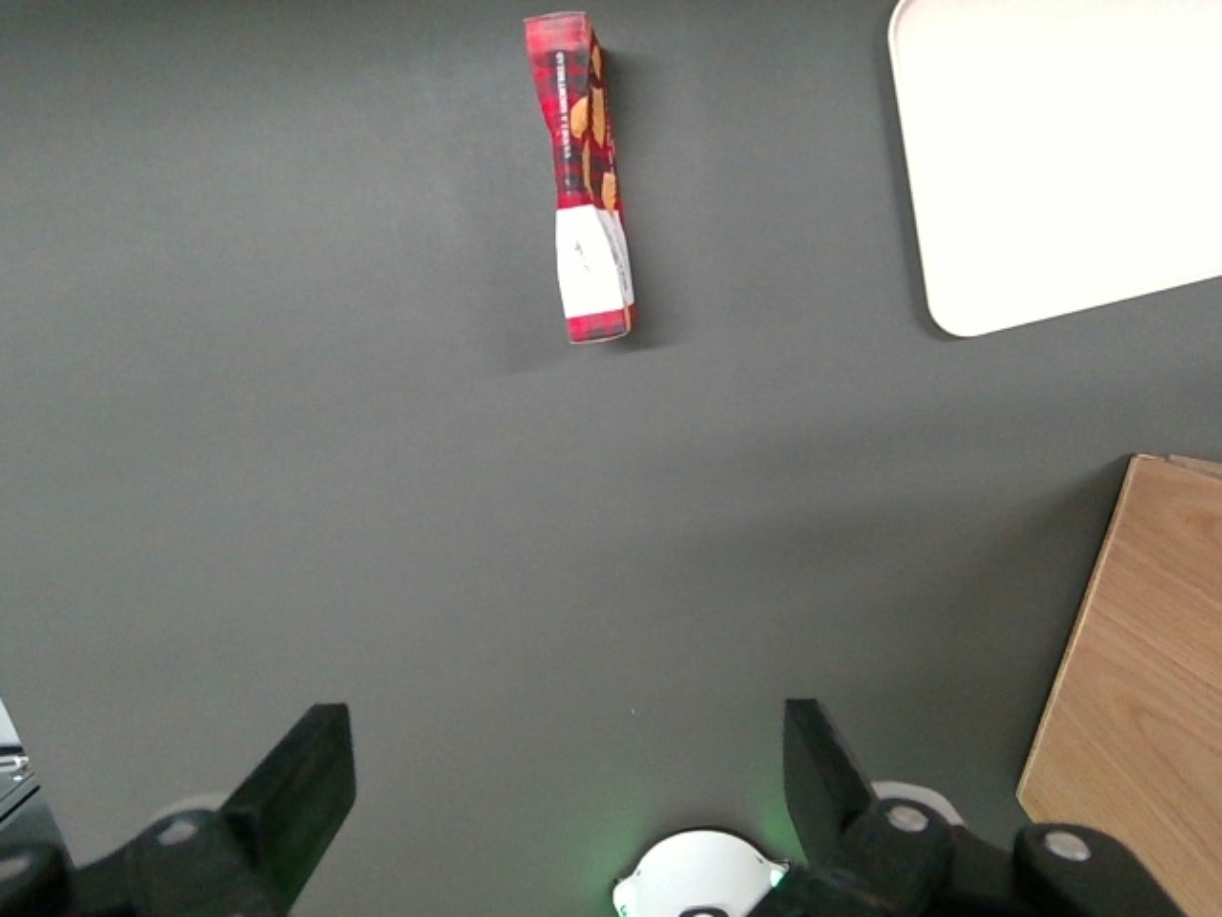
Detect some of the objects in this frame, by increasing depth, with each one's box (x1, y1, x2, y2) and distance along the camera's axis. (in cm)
red plaid snack package: [525, 11, 636, 344], 46.9 cm
white tray: [890, 0, 1222, 336], 57.2 cm

